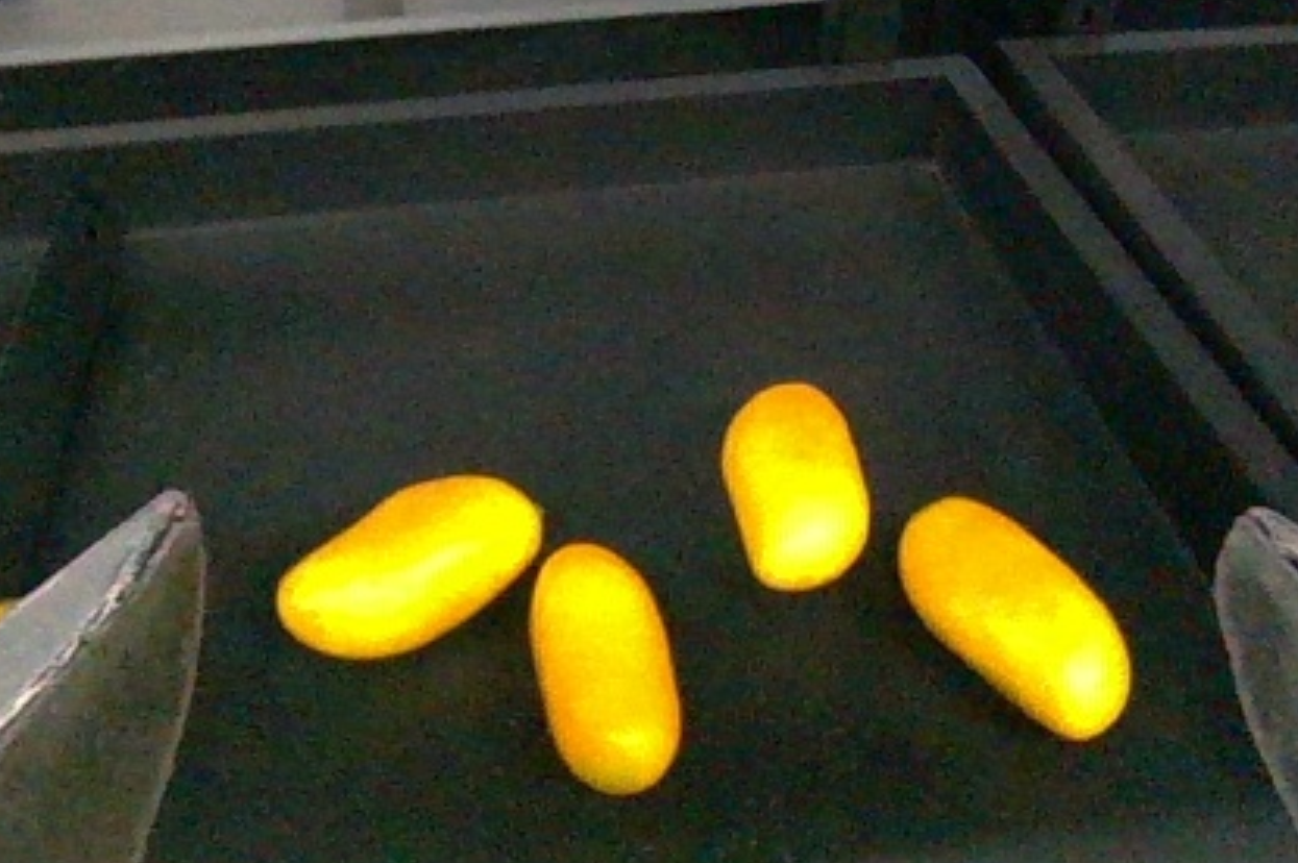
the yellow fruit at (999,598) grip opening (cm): 5.9
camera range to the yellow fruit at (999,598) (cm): 52.4
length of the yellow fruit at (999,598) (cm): 11.8
